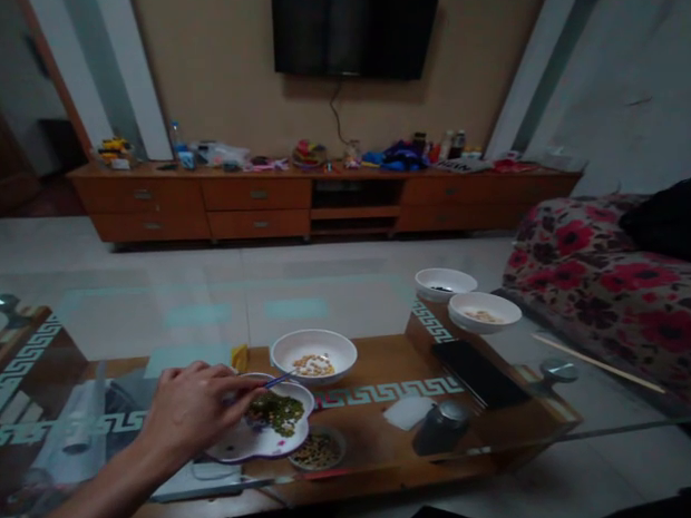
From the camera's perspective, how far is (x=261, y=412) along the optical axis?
0.388 meters

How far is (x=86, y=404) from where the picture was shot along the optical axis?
68.9 cm

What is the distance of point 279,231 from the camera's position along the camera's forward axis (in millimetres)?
1953

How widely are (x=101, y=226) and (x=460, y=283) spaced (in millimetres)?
1671

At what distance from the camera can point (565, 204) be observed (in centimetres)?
126.5

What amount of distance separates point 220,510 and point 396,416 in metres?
0.424

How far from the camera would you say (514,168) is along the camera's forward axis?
7.264 feet

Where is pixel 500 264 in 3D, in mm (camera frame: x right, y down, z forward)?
(1039, 67, 2455)

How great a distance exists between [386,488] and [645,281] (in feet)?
3.122

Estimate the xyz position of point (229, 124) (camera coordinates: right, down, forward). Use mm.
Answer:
(-606, -898, 2001)

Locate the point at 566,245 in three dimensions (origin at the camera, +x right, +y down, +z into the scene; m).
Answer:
(0.707, -0.045, 1.199)

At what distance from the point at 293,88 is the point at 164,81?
1.997ft

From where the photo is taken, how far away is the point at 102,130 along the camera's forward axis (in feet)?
5.840

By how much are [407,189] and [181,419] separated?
186.6cm

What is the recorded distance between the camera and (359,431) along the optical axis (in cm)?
66.9

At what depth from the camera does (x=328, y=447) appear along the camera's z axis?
0.617m

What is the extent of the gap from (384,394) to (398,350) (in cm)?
52.8

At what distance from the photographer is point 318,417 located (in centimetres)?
69.4
